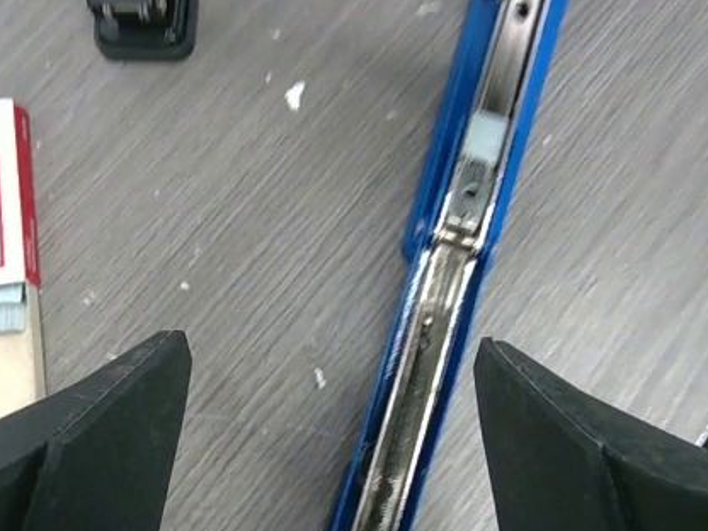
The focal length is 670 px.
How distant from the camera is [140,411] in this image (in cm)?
11.4

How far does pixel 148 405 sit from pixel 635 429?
0.264 ft

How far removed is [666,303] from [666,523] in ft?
0.635

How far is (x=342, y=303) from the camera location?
9.28 inches

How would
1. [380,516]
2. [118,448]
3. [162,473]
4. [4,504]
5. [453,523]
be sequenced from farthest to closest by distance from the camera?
[453,523] → [380,516] → [162,473] → [118,448] → [4,504]

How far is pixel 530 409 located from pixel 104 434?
6.6 cm

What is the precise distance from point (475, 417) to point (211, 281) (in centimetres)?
10.3

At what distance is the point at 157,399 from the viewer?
124mm

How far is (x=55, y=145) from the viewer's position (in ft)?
0.805

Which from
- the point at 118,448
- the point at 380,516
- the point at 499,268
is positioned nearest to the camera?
the point at 118,448

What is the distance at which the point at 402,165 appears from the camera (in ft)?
0.816

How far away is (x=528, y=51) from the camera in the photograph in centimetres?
23.1

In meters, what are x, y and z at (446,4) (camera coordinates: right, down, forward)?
(0.037, -0.104, 0.266)

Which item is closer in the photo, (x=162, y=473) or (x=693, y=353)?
(x=162, y=473)

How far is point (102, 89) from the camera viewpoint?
0.251 metres

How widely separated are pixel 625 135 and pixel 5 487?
245 mm

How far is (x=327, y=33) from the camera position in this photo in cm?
26.1

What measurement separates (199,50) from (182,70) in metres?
0.011

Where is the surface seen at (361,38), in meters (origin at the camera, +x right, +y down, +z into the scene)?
(0.003, -0.088, 0.261)

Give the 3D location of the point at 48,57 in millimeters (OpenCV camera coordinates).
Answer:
(-118, -80, 254)

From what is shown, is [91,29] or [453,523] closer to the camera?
[453,523]

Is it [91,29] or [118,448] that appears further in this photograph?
[91,29]

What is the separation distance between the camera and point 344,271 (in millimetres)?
238
